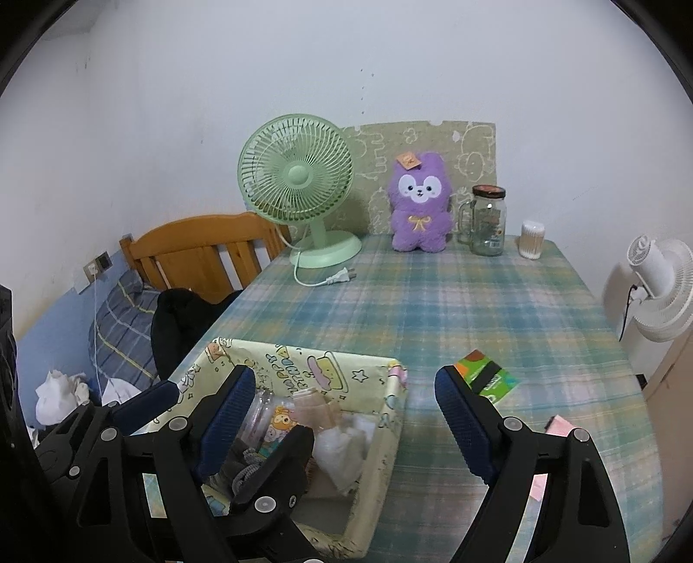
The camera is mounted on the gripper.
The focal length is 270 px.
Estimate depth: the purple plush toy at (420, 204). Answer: About 50.3 cm.
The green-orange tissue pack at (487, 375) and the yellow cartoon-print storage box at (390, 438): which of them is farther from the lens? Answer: Looks like the green-orange tissue pack.
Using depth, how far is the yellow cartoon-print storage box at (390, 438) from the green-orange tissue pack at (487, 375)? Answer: My estimate is 15.4 cm.
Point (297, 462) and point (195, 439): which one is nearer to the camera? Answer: Point (195, 439), by the look of it.
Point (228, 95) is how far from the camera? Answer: About 51.8 cm.
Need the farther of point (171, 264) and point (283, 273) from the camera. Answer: point (171, 264)
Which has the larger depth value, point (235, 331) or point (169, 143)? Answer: I think point (169, 143).
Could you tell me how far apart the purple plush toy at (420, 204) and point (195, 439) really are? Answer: The distance is about 53.6 cm.
